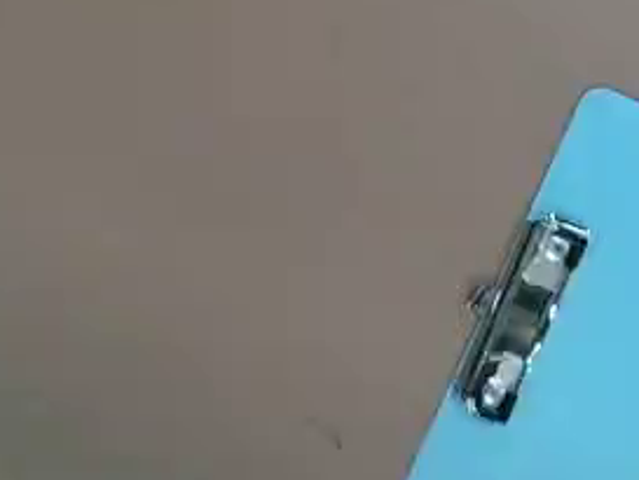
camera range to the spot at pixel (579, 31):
38.9 cm.
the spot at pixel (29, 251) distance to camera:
43.9 cm.
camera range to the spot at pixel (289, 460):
43.4 cm.
